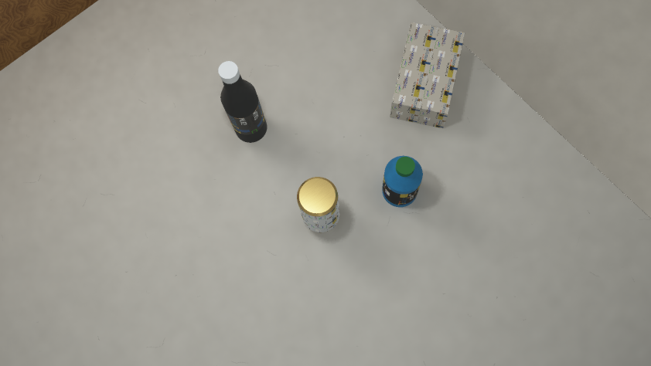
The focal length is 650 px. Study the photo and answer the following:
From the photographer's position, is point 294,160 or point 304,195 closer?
point 304,195

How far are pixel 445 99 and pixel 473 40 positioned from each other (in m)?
0.922

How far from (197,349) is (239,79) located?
45.6cm

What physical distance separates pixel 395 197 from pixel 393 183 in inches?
1.88

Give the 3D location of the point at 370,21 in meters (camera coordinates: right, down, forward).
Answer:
(0.088, -0.315, 1.263)

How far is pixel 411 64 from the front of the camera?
3.798 ft

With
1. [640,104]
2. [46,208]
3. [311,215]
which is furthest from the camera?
[640,104]

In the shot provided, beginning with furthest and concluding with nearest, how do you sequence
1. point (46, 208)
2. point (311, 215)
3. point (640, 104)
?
point (640, 104) > point (46, 208) > point (311, 215)

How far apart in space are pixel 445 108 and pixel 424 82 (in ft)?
0.200

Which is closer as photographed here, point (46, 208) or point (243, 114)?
point (243, 114)

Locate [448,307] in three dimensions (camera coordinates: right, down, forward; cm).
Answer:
(20.6, 21.0, 109.4)

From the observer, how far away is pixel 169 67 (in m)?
1.252

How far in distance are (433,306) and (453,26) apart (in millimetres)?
1151

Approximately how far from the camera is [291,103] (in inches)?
47.98

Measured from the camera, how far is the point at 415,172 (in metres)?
1.048

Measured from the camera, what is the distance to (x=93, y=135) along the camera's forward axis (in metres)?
1.216

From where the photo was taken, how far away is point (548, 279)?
1.101 m

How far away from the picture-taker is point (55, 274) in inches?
44.86

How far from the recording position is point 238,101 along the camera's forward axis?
1.047 meters

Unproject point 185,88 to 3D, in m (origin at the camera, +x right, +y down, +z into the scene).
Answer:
(-0.266, -0.181, 1.237)

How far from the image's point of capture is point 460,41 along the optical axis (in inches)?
45.96

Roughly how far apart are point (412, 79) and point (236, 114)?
31.8 centimetres

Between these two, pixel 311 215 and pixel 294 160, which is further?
pixel 294 160
